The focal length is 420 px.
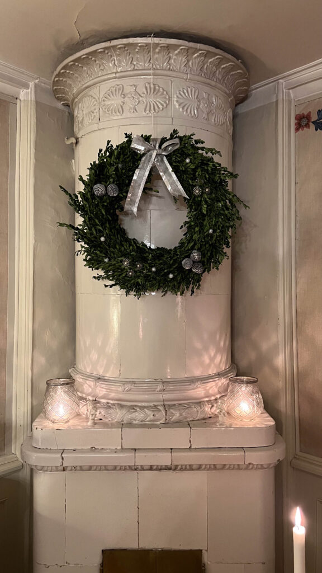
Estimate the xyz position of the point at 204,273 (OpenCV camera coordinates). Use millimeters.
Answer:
(193, -59, 1856)

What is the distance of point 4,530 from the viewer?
1980mm

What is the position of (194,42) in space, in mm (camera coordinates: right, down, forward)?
(142, -1021, 1745)

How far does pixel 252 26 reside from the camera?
1.66 metres

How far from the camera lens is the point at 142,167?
1.69 metres

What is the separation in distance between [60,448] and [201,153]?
4.39ft

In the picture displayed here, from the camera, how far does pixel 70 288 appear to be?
222 centimetres

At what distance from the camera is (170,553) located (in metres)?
1.65

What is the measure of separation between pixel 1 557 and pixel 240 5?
2.56 meters

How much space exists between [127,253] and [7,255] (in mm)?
698

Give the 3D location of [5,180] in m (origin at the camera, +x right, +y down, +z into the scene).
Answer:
(-0.75, -0.51, 2.01)

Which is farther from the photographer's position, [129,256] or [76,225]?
[76,225]

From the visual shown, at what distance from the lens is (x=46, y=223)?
6.98 feet

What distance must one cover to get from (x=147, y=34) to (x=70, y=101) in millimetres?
552

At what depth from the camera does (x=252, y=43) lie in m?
1.77

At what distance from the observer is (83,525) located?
166 cm

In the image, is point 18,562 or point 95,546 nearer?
point 95,546

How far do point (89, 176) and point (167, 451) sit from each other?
45.4 inches

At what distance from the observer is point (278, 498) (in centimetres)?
207

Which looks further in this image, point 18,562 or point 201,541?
point 18,562

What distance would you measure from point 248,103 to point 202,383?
149cm
